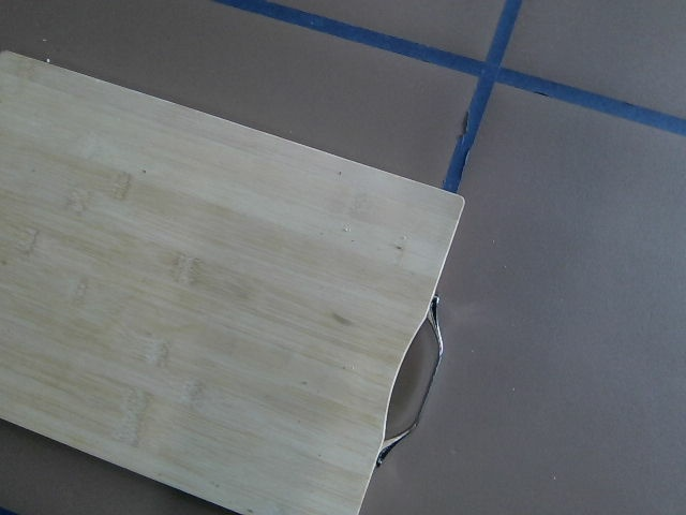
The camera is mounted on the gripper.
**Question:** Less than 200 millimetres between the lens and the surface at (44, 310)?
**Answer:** No.

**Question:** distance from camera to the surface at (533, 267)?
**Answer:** 327 millimetres.

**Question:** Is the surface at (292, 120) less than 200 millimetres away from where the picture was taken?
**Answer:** No.

